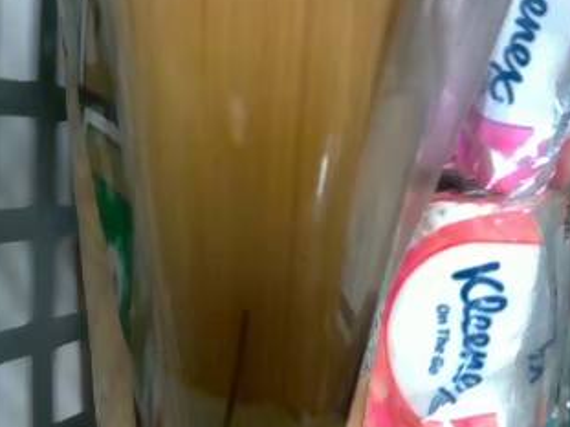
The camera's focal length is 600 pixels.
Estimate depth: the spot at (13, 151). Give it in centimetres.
I'd say 17.7cm.
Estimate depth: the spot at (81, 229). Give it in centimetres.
I'd say 19.4cm.
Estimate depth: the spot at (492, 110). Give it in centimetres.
I'd say 11.6cm.
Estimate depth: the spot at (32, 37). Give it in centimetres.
I'd say 18.0cm.
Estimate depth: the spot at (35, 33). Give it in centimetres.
I'd say 18.1cm.
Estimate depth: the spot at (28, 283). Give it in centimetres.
I'd say 18.4cm.
